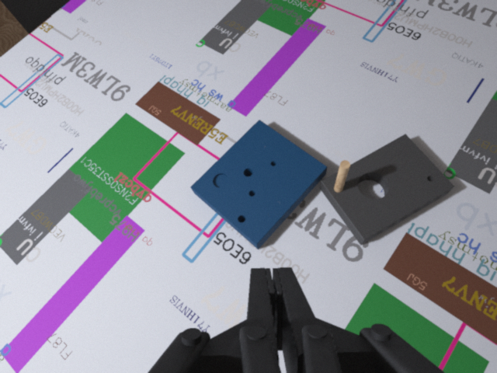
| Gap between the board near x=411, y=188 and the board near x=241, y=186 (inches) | 0.2 |
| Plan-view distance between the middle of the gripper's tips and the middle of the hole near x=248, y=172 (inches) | 5.9 |
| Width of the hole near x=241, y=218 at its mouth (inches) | 0.3 |
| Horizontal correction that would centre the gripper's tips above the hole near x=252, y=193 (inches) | 4.9 |
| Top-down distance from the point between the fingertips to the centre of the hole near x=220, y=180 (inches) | 5.9 |
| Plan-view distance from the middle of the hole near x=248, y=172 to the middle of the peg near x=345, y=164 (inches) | 3.6 |
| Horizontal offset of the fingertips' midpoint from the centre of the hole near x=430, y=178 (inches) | 7.6 |
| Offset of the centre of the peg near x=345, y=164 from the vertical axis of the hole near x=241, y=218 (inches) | 3.9 |
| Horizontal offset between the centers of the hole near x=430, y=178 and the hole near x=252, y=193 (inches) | 6.8 |
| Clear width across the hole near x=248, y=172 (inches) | 0.4 |
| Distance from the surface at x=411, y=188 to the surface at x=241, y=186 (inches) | 6.4 |
